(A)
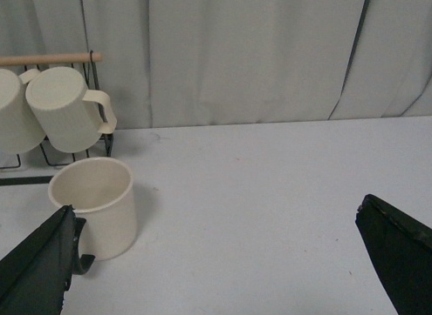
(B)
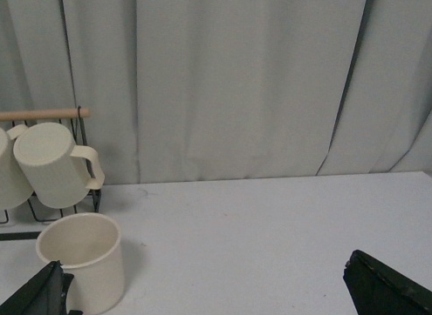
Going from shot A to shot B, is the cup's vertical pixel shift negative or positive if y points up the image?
negative
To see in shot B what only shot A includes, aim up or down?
down
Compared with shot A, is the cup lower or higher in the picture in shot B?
lower
